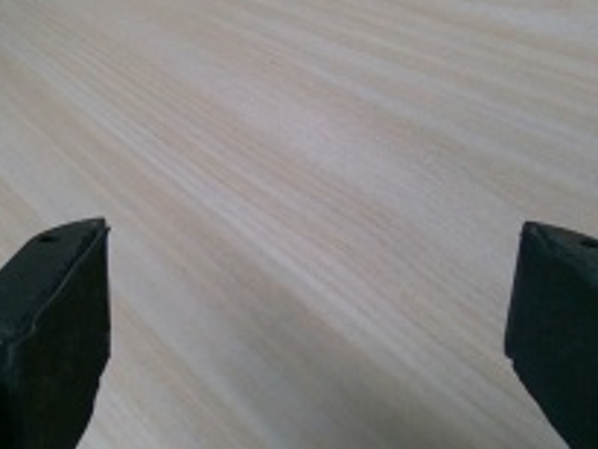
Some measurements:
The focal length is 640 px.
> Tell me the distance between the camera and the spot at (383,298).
0.140 metres
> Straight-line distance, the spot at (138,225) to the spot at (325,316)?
0.058 metres
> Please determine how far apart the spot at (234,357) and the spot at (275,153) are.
0.055 metres
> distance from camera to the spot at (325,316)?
0.141 metres
